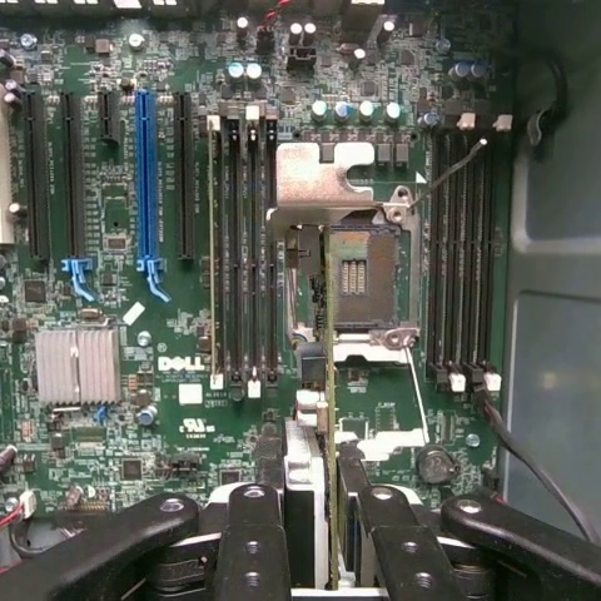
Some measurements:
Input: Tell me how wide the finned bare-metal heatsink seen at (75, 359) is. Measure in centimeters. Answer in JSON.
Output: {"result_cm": 4.6}
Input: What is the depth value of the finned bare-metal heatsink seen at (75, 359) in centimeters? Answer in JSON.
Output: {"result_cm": 27.7}
